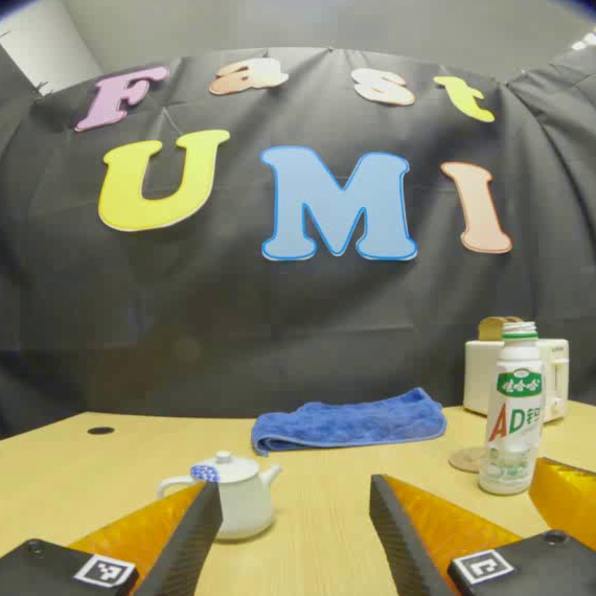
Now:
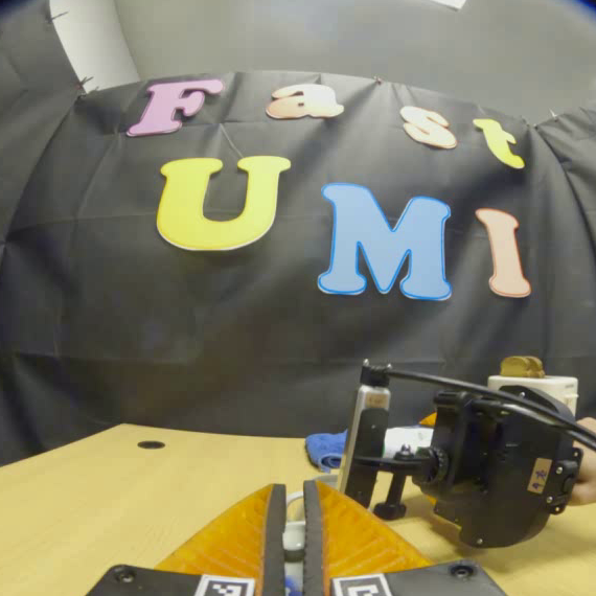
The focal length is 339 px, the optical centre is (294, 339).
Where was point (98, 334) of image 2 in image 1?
[54, 324]
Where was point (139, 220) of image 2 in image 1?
[84, 209]
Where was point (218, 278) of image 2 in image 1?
[161, 257]
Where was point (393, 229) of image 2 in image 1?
[344, 188]
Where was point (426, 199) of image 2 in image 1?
[380, 154]
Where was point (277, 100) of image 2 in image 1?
[221, 78]
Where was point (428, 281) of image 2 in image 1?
[388, 240]
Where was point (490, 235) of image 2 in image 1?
[459, 189]
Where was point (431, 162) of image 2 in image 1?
[386, 119]
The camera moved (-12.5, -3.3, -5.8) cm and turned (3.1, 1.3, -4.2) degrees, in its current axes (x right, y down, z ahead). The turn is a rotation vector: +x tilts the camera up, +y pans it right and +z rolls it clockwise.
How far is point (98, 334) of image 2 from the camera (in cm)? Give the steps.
In image 1: (54, 324)
Lens distortion: too large to triangulate
Estimated depth ≈ 71.2 cm
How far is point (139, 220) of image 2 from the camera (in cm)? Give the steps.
In image 1: (84, 209)
Lens distortion: too large to triangulate
Estimated depth ≈ 72.8 cm
